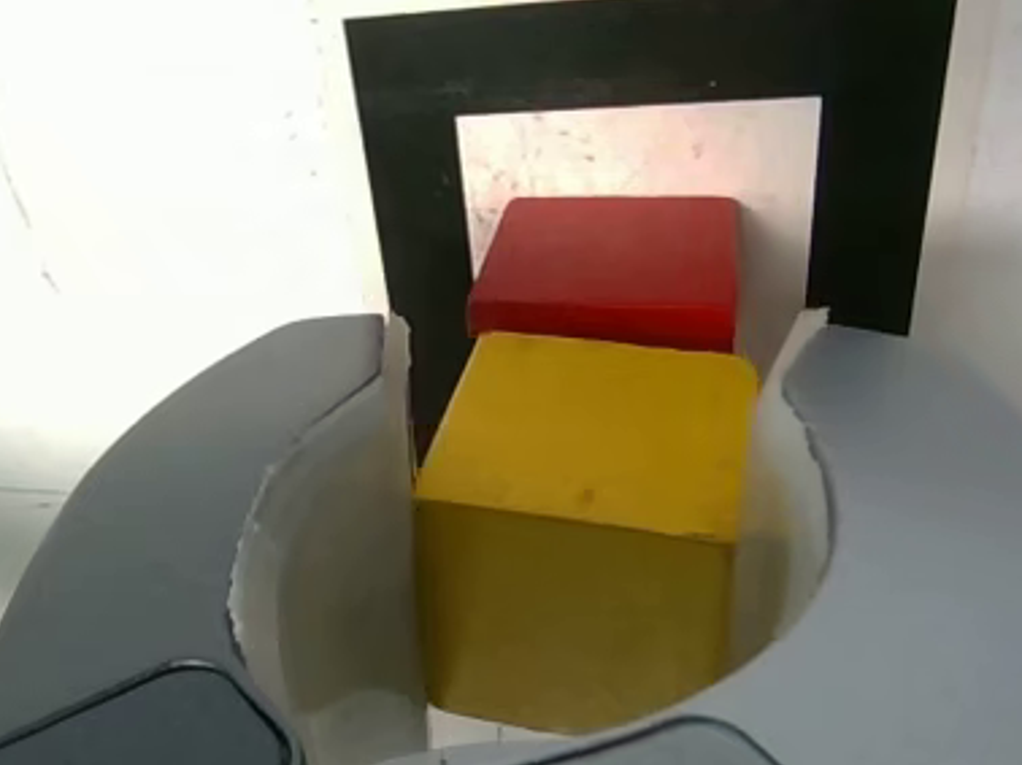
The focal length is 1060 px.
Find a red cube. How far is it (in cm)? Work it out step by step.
Pixel: (577, 268)
Opposite edges: (479, 274), (736, 274)
Span in pixels = 736 - 479 = 257 px
Actual span ≈ 4.0 cm
Distance = focal length × actual span / span in pixels = 1060 × 4.0 / 257 = 16.5 cm
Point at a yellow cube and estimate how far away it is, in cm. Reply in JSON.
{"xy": [582, 471], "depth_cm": 12.5}
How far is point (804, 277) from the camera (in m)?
0.19
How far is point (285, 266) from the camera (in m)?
0.21
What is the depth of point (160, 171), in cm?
21.0
